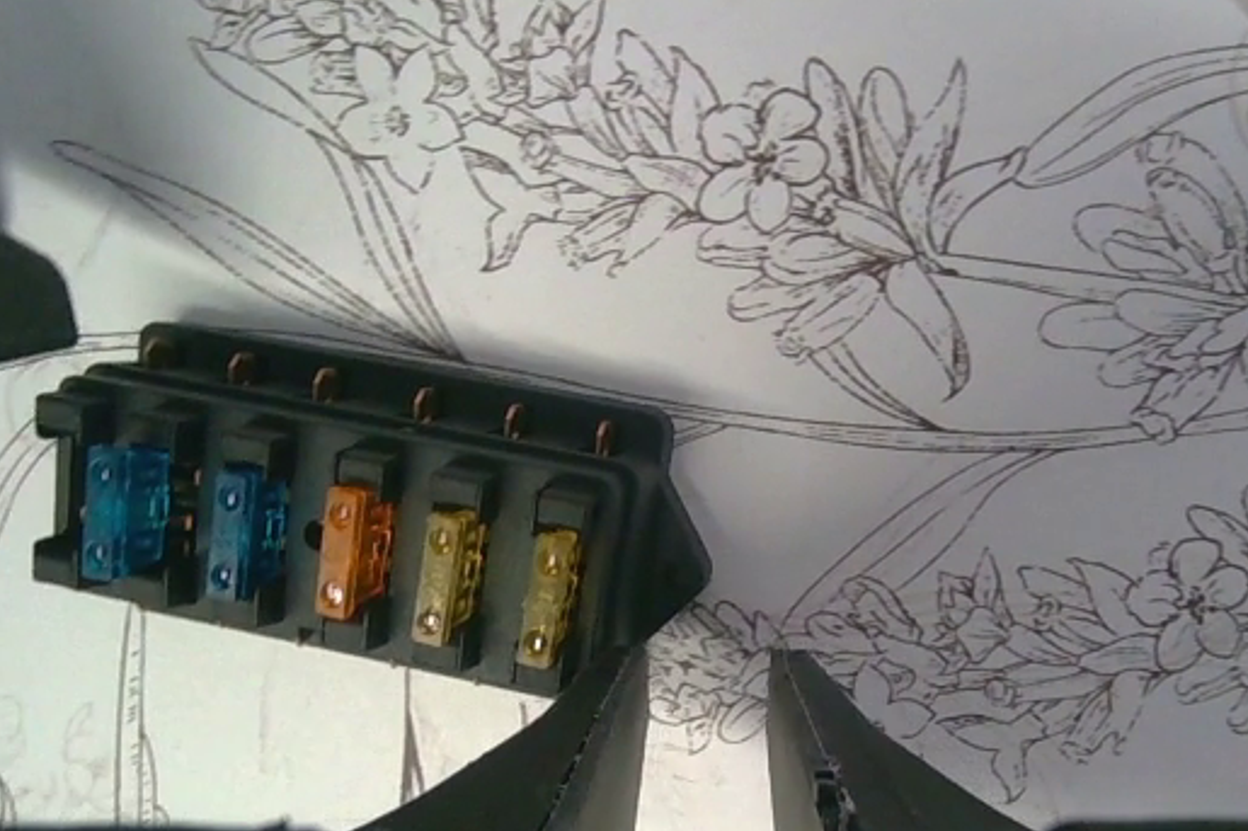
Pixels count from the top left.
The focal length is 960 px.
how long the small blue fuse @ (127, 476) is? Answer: 0.021 m
